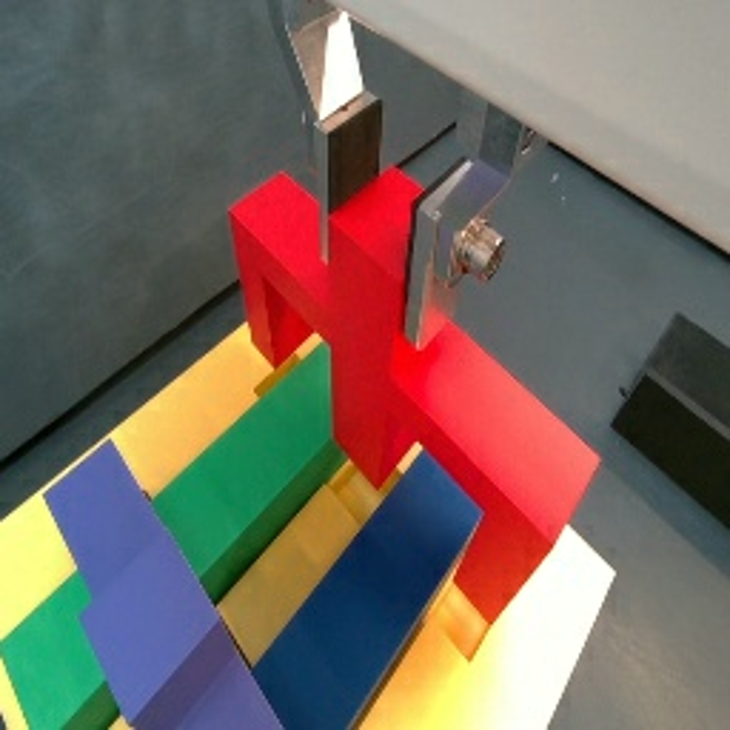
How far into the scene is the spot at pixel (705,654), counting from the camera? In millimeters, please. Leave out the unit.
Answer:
259
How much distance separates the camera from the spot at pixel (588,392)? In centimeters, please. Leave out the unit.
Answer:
35
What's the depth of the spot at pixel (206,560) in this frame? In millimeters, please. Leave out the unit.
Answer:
187
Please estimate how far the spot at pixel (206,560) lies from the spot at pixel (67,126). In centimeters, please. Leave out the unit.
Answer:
25
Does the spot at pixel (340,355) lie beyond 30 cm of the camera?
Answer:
Nope.
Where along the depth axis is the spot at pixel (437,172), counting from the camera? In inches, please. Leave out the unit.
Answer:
19
